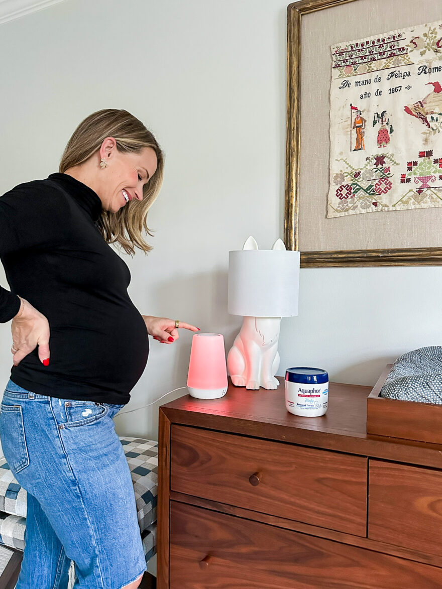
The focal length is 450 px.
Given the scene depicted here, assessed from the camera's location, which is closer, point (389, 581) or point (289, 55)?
point (389, 581)

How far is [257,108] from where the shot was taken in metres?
1.52

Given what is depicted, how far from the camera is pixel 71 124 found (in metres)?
1.89

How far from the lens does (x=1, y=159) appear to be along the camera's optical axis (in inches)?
81.2

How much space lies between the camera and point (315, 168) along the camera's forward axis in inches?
56.1

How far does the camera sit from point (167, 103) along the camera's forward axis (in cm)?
168

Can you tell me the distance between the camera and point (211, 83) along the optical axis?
5.25 feet

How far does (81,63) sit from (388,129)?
50.8 inches

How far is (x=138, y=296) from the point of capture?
1754 mm

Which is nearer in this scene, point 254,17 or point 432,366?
point 432,366

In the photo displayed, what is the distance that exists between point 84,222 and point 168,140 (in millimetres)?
848

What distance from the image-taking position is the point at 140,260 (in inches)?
68.7

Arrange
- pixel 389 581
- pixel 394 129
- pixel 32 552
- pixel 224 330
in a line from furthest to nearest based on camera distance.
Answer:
1. pixel 224 330
2. pixel 394 129
3. pixel 32 552
4. pixel 389 581

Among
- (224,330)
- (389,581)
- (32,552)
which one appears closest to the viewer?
(389,581)

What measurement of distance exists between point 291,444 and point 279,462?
0.05m

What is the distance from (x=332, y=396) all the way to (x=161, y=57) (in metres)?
1.36

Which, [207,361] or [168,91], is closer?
[207,361]

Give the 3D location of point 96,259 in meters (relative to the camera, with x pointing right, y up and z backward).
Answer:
(-0.27, 0.07, -0.97)

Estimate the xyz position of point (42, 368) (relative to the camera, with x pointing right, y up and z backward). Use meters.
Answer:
(-0.37, -0.15, -0.93)

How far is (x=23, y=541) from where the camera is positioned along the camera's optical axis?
48.1 inches

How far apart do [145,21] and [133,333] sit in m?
1.32

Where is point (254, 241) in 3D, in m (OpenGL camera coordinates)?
(0.10, 0.15, -1.32)

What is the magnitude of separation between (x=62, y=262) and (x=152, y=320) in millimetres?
463
